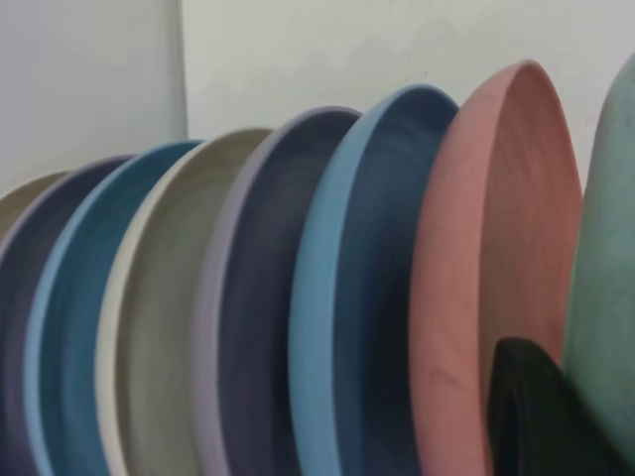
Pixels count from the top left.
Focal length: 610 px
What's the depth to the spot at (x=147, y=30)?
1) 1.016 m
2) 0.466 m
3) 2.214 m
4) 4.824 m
2
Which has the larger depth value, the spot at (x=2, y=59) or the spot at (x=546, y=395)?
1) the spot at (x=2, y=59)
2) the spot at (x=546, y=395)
1
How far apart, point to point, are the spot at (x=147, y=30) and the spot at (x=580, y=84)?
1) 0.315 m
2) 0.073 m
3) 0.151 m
1
